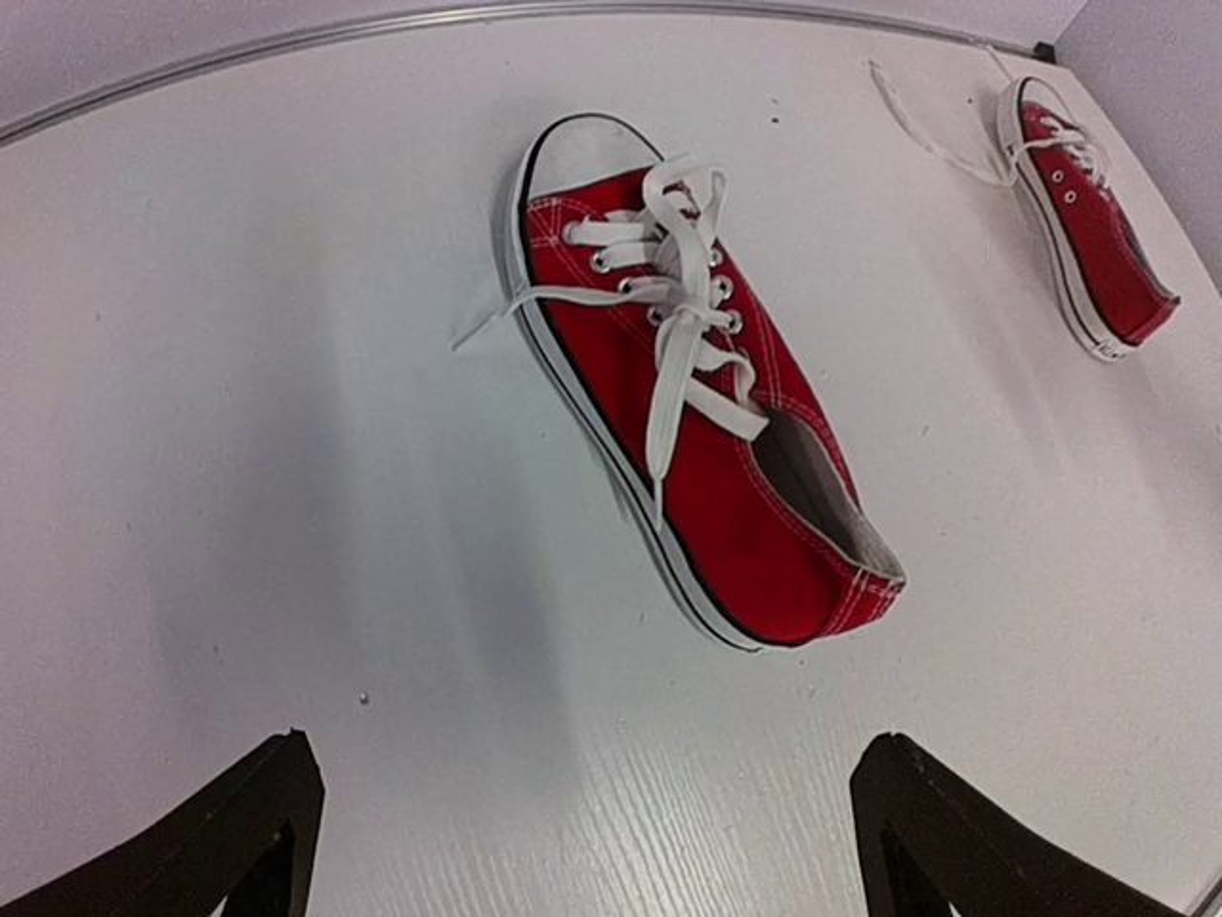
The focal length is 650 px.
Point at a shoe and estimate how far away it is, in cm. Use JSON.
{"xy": [722, 530], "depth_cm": 22.0}
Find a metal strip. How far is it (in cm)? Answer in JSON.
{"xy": [316, 39], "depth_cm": 34.0}
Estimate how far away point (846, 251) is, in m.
0.327
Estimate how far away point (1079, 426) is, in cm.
31.7
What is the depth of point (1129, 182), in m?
0.441
